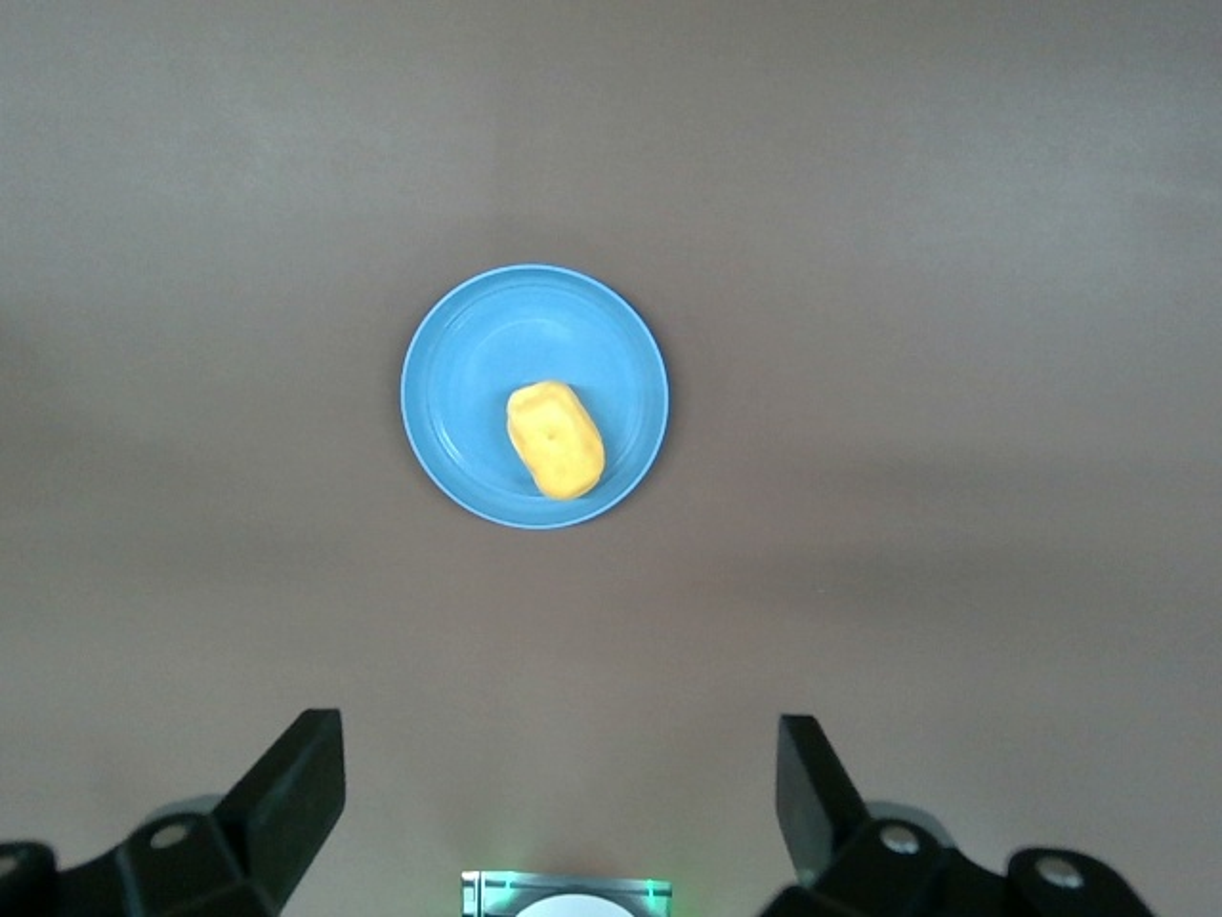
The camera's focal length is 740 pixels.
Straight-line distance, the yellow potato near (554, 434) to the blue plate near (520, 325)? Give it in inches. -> 3.6
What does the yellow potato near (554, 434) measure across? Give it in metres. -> 0.058
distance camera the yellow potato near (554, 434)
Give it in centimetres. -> 52.9
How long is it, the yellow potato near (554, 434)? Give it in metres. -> 0.087
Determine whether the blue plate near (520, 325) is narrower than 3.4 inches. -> no
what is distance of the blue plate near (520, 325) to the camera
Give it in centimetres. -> 55.5
